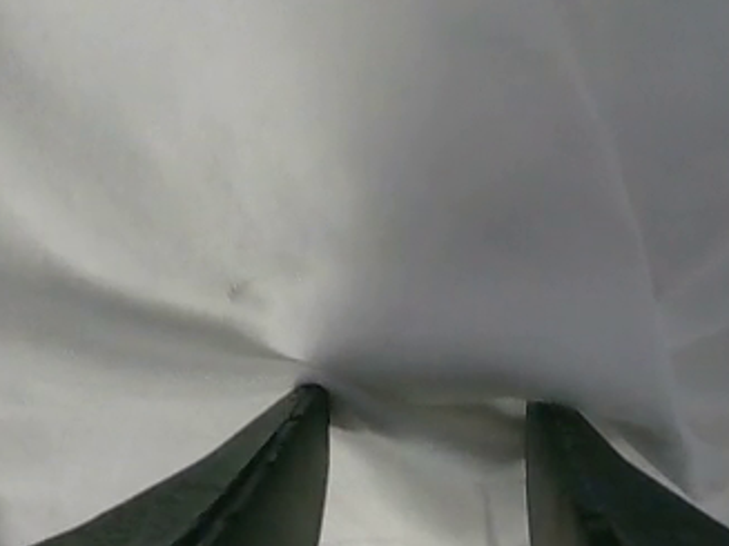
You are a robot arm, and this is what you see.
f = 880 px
The white cloth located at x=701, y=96: still ahead of the fingertips after they advance 28 mm in the direction they face?
no
If I wanted my jaws lined up with the white cloth, how far would I slide sideways? Reply in plain English.
The TCP must translate sideways to align with the white cloth, by 37 mm right.
